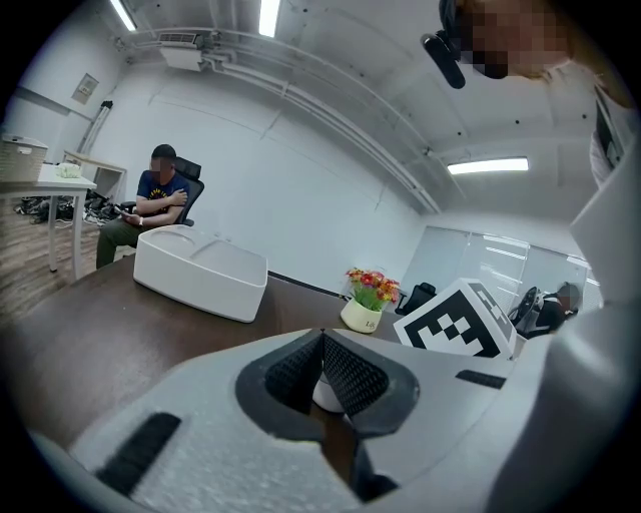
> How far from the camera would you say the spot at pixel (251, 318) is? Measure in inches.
approximately 10.1in
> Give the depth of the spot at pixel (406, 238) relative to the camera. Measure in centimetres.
approximately 329.0cm
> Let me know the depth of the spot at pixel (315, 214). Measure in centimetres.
approximately 256.4cm
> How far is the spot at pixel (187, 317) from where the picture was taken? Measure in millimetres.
approximately 189mm
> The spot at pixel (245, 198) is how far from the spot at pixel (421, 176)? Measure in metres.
approximately 3.612m
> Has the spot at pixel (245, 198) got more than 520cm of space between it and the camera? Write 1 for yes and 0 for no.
0
